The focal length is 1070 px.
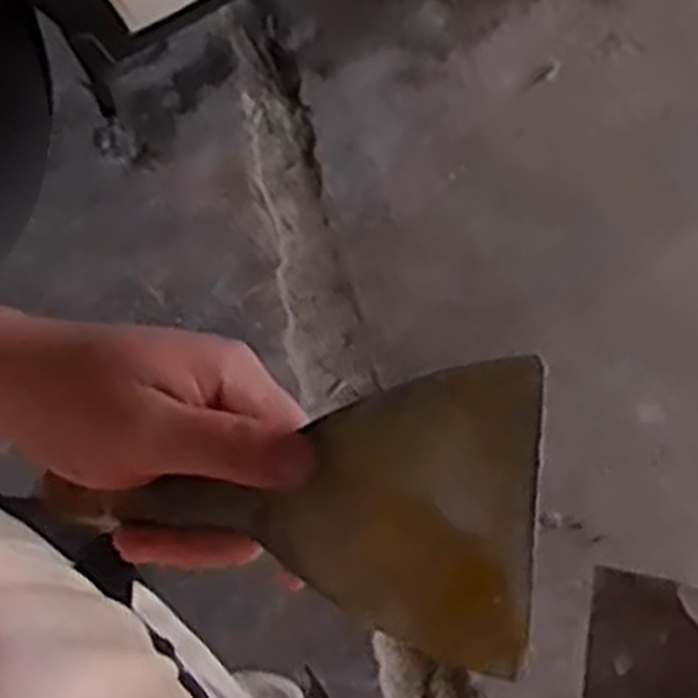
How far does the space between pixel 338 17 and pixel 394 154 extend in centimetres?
28.0

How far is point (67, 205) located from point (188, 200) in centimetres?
19.8

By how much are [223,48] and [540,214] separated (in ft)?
1.997

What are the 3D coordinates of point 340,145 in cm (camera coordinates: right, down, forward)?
(-1.5, -34.3, 181.1)

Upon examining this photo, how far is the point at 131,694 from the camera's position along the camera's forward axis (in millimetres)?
452

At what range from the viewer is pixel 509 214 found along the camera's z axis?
1.778 m

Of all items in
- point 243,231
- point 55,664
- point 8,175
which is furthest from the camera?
point 243,231

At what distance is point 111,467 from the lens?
1.200 ft

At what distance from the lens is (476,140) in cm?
181.5

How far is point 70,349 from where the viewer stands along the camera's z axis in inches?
14.86

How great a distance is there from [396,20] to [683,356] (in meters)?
0.762

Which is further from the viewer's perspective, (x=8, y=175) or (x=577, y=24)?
(x=577, y=24)

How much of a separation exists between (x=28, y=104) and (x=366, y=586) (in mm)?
1300

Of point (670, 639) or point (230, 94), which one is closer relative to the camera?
point (670, 639)

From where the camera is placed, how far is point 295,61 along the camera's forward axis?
183.8 centimetres

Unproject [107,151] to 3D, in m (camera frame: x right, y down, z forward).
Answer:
(-0.402, -0.328, 1.772)

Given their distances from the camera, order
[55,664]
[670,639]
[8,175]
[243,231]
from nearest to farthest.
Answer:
[670,639]
[55,664]
[8,175]
[243,231]

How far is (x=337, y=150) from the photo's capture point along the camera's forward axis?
1.805 m

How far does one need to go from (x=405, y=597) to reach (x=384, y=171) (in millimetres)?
1510

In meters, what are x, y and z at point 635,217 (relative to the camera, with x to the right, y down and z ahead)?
(0.468, -0.216, 1.768)

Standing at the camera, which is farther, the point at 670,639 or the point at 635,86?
the point at 635,86

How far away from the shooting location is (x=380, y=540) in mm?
344

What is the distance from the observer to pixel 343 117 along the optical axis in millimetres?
1824
